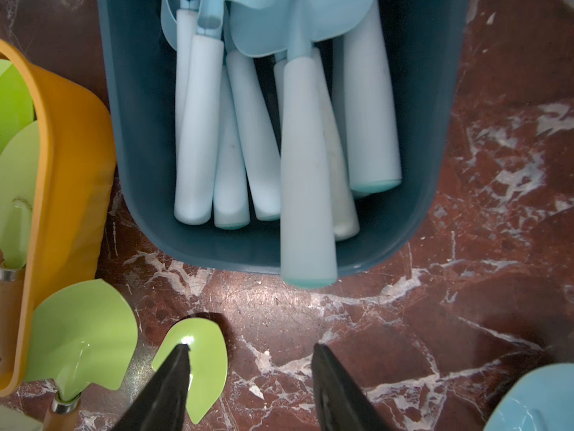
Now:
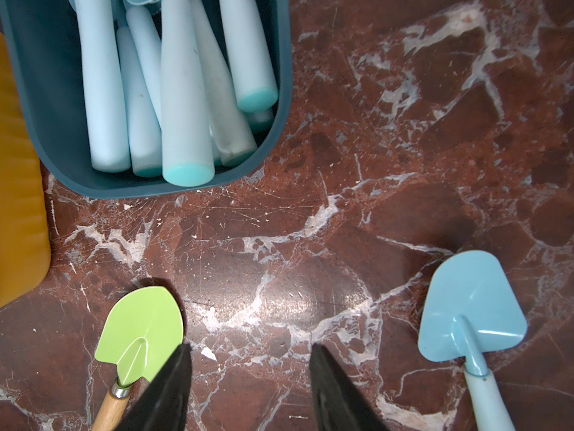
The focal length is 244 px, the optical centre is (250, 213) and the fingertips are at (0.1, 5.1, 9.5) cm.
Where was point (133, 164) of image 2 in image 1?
[215, 218]
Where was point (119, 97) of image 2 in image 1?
[212, 151]
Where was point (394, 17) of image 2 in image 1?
[534, 91]
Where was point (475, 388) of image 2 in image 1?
out of view
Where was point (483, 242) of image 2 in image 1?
out of view
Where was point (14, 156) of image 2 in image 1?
[89, 186]
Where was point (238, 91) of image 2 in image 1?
[355, 173]
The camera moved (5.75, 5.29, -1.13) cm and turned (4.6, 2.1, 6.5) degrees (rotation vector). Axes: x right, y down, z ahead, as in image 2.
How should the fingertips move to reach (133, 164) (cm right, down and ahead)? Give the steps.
Match in image 1: (215, 218)
Lens distortion: small
Without the rotation = (215, 218) rotated by (-4.6, -2.1, -6.5) degrees = (208, 242)
Shift in y = 242 − 164 = 78 px
Pixels from centre = 242 − 213 = 29 px
Depth = (focal length × move down − pixels from centre × move ahead) ÷ shift = (244 × 5.29 − 29 × (-1.13)) ÷ 78 = (1290.76 − (-32.77)) ÷ 78 = 1323.53 ÷ 78 = 17.0 cm
Right of the camera ≈ -8.0 cm
Down from the camera ≈ -3.2 cm
Offset = (right, down, depth) − fingertips = (-8.0, -3.2, 17.0) − (0.1, 5.1, 9.5) = (-8.1, -8.3, 7.5) cm
Between the fingers? no
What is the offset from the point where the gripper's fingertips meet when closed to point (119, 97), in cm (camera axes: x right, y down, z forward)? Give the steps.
Match in image 1: (212, 151)
Lens distortion: small
Without the rotation = (212, 151) rotated by (-4.6, -2.1, -6.5) degrees = (198, 176)
Shift in x = 198 − 119 = 79 px
Pixels from centre = 198 − 250 = -52 px
Depth = (focal length × move right − pixels from centre × move ahead) ÷ shift = (244 × 5.75 − (-52) × (-1.13)) ÷ 79 = (1403 − 58.76) ÷ 79 = 1344.24 ÷ 79 = 17.0 cm
Right of the camera ≈ -9.1 cm
Down from the camera ≈ -7.6 cm
Offset = (right, down, depth) − fingertips = (-9.1, -7.6, 17.0) − (0.1, 5.1, 9.5) = (-9.2, -12.7, 7.5) cm
Between the fingers? no
